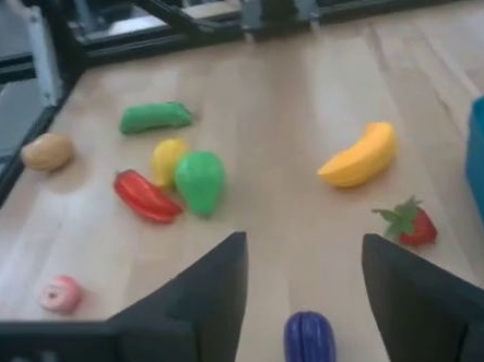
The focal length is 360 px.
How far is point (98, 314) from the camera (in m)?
0.29
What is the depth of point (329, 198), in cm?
34.0
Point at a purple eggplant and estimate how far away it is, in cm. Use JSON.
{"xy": [309, 337], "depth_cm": 22.5}
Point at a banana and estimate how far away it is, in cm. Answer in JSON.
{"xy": [362, 161], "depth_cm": 32.9}
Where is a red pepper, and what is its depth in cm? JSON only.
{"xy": [149, 202], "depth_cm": 35.0}
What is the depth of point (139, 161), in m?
0.42
